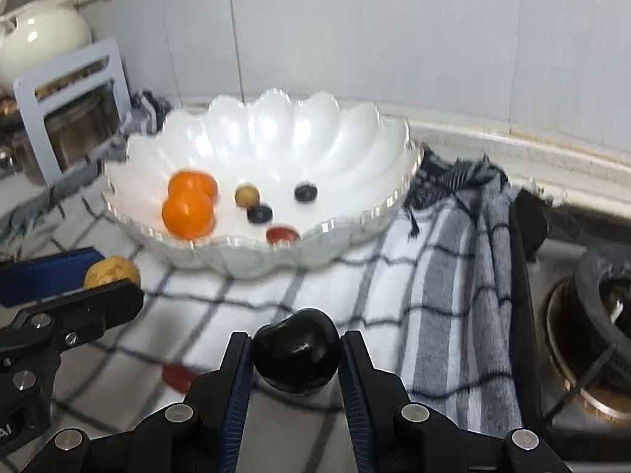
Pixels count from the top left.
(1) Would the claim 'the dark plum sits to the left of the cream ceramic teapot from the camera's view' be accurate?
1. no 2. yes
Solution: 1
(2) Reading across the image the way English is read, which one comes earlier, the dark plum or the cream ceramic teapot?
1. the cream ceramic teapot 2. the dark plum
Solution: 1
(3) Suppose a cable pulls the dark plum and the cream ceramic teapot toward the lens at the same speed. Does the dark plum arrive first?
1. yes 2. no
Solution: 1
